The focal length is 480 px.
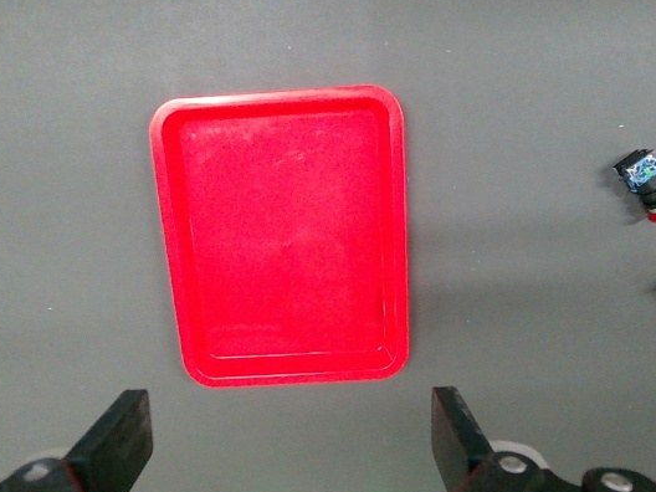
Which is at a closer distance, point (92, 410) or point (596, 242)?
point (596, 242)

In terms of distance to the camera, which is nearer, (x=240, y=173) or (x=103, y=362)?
(x=240, y=173)

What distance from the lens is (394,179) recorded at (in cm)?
52.0

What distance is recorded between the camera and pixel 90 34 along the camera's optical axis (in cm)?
49.9

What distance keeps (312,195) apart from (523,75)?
261 millimetres

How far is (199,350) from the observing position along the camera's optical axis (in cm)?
58.3

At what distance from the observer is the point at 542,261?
1.852 ft

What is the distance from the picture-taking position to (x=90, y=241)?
1.829 feet

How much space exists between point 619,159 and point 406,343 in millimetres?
316

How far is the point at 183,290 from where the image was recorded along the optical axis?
55.6 centimetres

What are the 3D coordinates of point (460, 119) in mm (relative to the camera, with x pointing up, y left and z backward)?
(137, -144, -522)

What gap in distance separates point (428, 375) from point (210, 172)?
36.0cm

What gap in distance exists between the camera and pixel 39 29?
1.632ft

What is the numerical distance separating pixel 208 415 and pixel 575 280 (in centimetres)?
48.3

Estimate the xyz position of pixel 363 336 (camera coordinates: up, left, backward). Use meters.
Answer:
(-0.109, -0.043, -0.589)

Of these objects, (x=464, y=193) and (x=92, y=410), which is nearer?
(x=464, y=193)

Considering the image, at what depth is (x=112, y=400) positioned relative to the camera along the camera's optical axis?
0.612 metres
